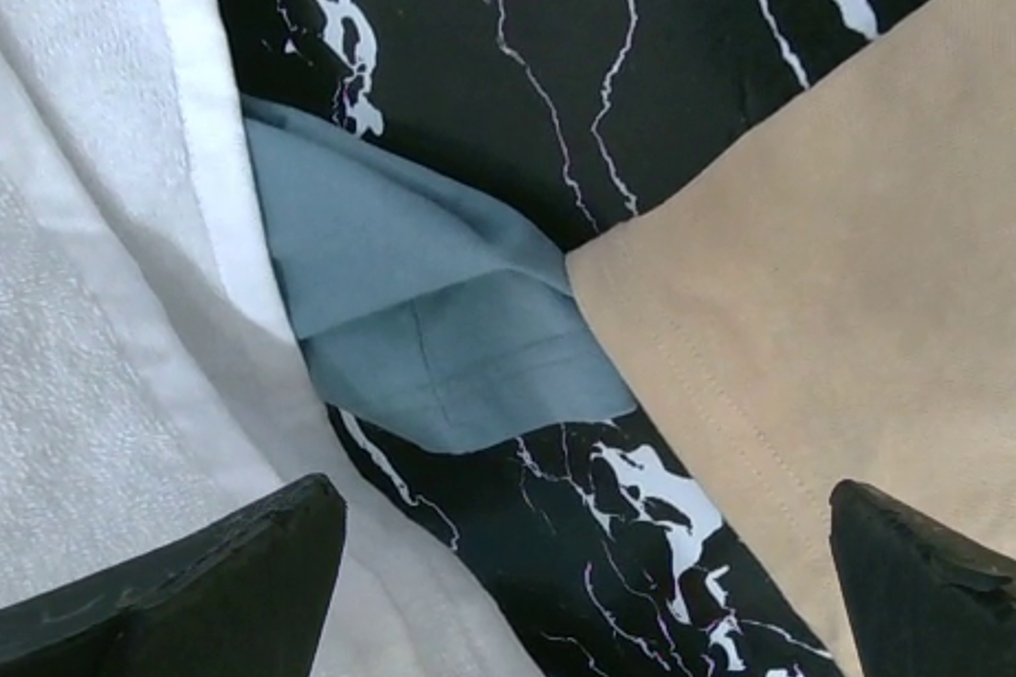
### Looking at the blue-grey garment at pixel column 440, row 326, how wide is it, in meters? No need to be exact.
Just about 0.11 m.

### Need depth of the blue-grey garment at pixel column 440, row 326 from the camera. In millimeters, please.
Its depth is about 234 mm.

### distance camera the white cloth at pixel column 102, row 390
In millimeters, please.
Roughly 201 mm.

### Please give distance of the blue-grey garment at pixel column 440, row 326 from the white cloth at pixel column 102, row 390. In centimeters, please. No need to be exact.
roughly 8 cm

